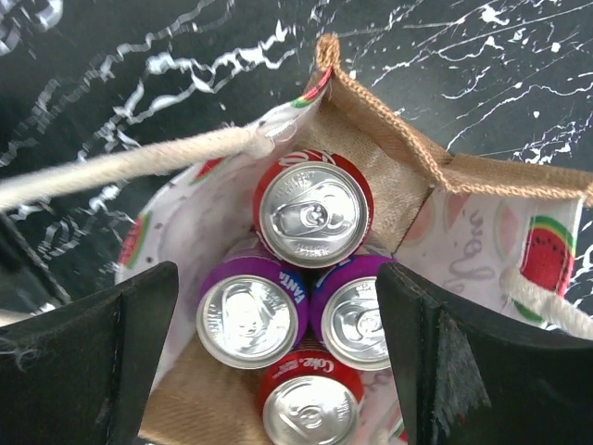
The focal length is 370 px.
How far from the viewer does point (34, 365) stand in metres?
0.07

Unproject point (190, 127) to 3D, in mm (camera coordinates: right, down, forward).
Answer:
(-84, -78, 287)

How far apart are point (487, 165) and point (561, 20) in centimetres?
15.0

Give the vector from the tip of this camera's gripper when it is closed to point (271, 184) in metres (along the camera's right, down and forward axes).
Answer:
(-0.005, -0.037, 0.031)

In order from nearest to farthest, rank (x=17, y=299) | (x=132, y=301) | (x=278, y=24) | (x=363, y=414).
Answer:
1. (x=132, y=301)
2. (x=363, y=414)
3. (x=278, y=24)
4. (x=17, y=299)

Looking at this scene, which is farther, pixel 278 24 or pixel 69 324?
pixel 278 24

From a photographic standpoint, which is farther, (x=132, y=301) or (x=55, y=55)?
(x=55, y=55)

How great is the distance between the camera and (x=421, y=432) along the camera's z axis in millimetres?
102

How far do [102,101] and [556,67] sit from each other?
35.0 centimetres

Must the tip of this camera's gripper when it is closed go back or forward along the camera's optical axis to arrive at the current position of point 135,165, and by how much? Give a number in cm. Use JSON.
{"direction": "back", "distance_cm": 2.7}

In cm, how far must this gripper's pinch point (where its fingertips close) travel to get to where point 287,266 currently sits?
5.5

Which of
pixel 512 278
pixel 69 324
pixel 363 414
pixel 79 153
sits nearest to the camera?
pixel 69 324

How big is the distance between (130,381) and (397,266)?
9.3cm

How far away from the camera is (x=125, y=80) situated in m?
0.28

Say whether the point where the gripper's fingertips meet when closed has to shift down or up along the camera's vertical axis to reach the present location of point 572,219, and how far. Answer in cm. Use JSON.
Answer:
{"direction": "up", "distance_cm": 1.9}

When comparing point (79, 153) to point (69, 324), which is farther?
point (79, 153)

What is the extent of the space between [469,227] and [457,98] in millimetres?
116

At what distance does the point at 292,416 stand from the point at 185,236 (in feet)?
0.39

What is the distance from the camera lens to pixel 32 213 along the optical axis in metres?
0.30

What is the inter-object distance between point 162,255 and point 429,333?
0.13m

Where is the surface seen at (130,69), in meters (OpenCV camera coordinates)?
(-0.129, -0.121, 0.279)

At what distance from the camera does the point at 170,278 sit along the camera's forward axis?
0.454 feet

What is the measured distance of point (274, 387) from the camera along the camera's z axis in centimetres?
20.3

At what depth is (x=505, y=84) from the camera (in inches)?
10.82

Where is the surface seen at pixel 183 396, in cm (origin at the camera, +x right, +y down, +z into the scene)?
(-6.2, 9.3, 19.7)

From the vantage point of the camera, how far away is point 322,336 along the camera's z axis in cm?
19.5

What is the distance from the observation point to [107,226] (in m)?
0.30
